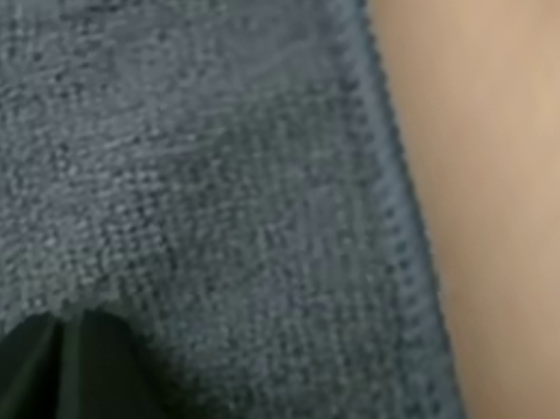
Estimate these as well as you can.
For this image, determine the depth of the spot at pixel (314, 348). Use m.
It's about 0.113 metres away.
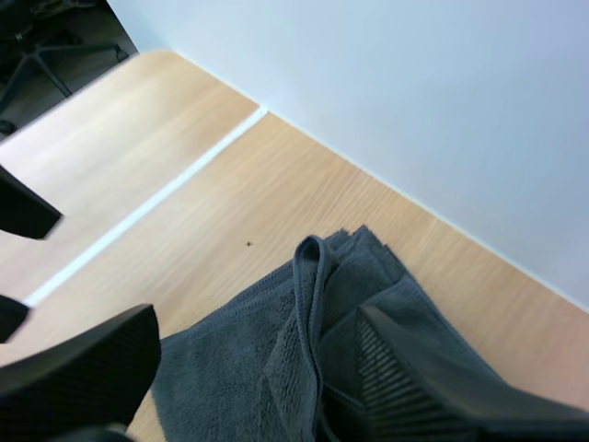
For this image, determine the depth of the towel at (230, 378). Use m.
It's about 0.207 metres away.
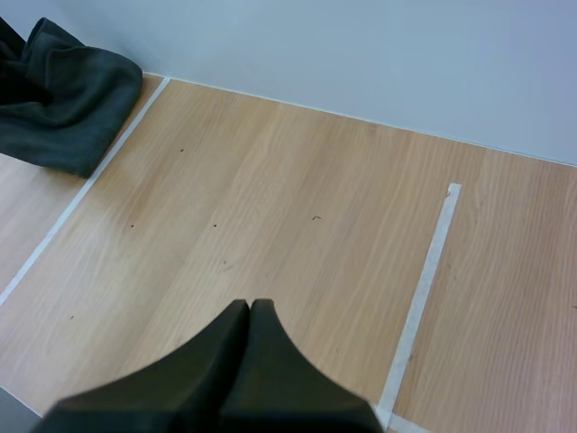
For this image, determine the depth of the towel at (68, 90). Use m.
It's about 0.516 metres away.
